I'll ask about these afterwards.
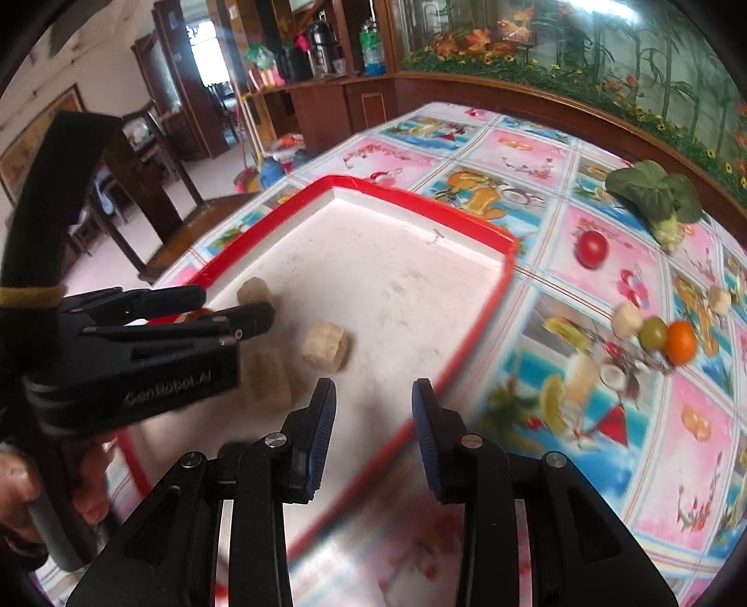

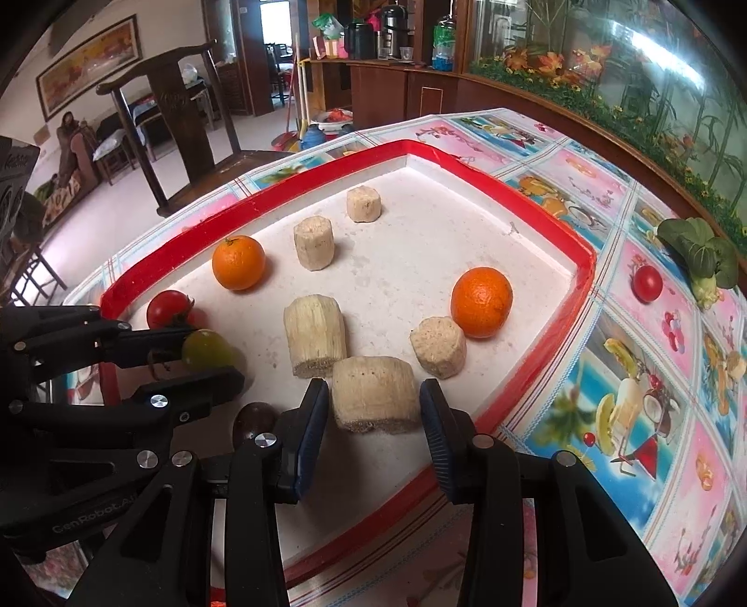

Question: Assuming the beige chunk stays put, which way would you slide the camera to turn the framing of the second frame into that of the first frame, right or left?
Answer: Right

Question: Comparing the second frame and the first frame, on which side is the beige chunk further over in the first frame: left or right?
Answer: Left

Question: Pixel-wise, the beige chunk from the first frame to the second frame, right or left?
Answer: Right

